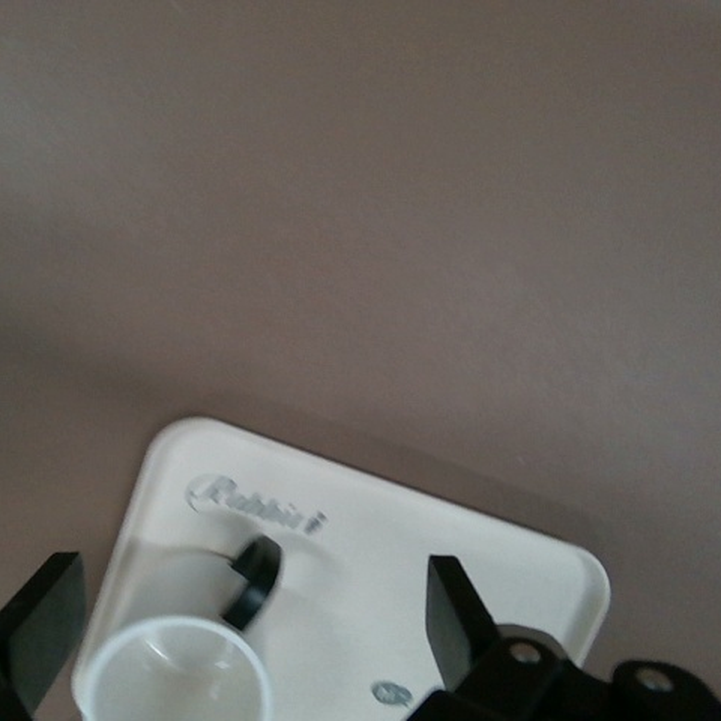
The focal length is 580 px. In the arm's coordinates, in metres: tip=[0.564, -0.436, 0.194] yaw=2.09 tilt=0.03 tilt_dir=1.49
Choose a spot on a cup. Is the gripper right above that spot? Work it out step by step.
Cup: at (182, 661)
Going straight down, the gripper lands at: (266, 432)
Gap right in the image: about -0.060 m
Gap up in the image: about -0.152 m
Image right, in the arm's axes = (cos(yaw), sin(yaw)) = (cos(2.09), sin(2.09)) = (-0.496, 0.868)
Image up, in the arm's axes = (-sin(yaw), cos(yaw)) = (-0.868, -0.496)
Move = gap right * image right + gap up * image up = -0.060 * (-0.496, 0.868) + (-0.152) * (-0.868, -0.496) = (0.162, 0.023) m
Goal = tip + move = (0.564, -0.436) + (0.162, 0.023) = (0.726, -0.413) m
Length of the move = sqrt(0.162^2 + 0.023^2) = 0.164 m
Lined up (within 0.02 m)? 0.164 >= 0.02, so no
